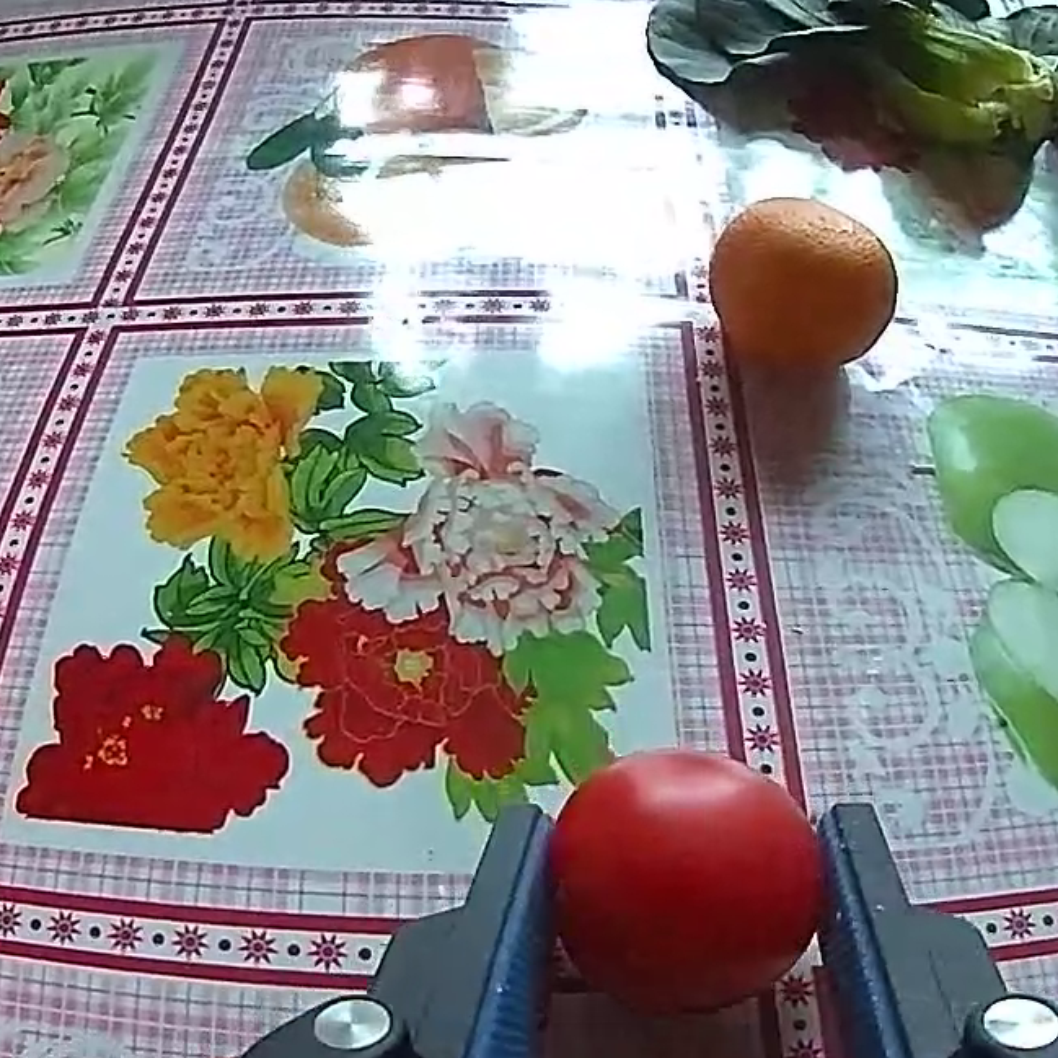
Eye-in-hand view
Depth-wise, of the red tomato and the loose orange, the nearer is the red tomato.
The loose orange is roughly 1.4 inches across.
